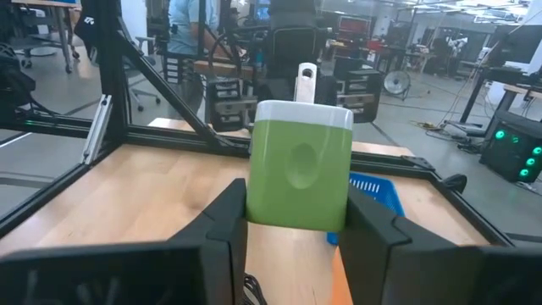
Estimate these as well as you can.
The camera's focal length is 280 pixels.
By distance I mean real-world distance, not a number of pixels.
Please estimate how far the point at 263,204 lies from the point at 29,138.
around 2.86 meters
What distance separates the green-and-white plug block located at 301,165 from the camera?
around 0.08 meters
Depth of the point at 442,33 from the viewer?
around 4.29 meters
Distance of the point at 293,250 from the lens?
around 0.39 meters
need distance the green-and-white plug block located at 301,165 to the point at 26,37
around 5.19 meters
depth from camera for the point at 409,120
around 4.16 meters
